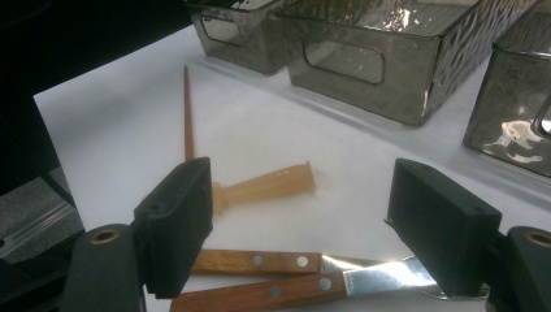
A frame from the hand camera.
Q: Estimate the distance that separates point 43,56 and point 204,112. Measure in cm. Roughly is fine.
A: 105
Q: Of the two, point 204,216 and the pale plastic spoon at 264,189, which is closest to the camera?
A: point 204,216
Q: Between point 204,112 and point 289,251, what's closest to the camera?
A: point 289,251
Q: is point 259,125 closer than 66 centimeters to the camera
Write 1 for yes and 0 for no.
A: 1
